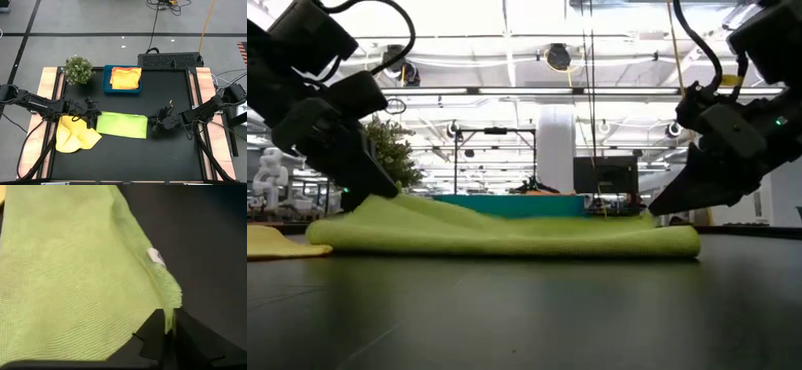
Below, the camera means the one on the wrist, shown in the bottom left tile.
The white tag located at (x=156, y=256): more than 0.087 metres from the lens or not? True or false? True.
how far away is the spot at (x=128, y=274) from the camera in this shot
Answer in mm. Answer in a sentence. The distance between the lens and the spot at (x=128, y=274) is 178 millimetres.
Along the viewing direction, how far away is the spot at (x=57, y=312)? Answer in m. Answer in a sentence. The depth of the spot at (x=57, y=312) is 0.171 metres.
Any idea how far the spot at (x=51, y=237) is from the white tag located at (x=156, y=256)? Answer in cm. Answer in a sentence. The estimated distance from the white tag located at (x=156, y=256) to the spot at (x=51, y=237) is 11.5 centimetres.
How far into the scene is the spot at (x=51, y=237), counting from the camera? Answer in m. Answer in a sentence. In camera coordinates, the spot at (x=51, y=237) has a depth of 0.227 metres.
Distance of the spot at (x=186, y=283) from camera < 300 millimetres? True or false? True.
